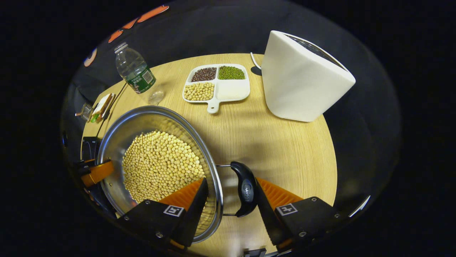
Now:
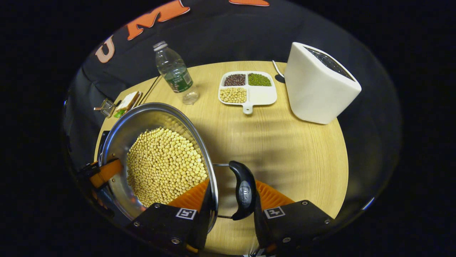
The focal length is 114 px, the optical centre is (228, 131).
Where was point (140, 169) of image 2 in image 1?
[137, 172]
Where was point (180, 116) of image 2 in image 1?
moved
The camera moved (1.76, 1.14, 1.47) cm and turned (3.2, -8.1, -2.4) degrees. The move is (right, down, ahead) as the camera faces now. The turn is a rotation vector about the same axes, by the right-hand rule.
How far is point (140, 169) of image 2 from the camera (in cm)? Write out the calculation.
Same point in image 1: (137, 172)
Lens distortion: too large to triangulate
Depth by eye: about 16.8 cm
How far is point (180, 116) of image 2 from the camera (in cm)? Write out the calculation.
Same point in image 1: it moved, so can't triangulate
Depth by eye: about 14.0 cm
